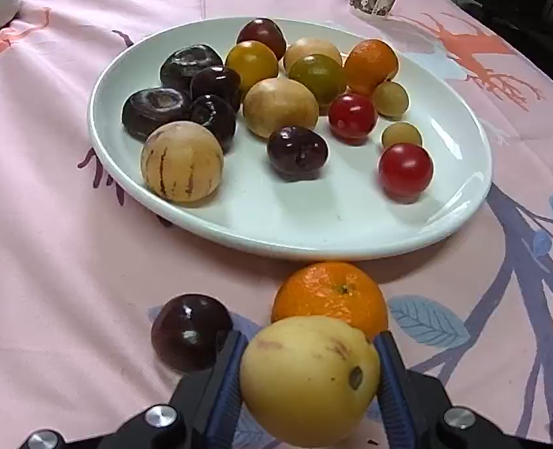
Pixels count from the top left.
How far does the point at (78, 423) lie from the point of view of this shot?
~0.131 m

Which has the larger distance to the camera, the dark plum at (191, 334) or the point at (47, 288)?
The point at (47, 288)

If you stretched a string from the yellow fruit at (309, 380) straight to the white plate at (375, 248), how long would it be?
~0.086 m

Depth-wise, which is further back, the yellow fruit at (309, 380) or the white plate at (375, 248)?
The white plate

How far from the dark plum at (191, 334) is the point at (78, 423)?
~0.061 m

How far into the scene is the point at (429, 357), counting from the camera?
~0.170 m

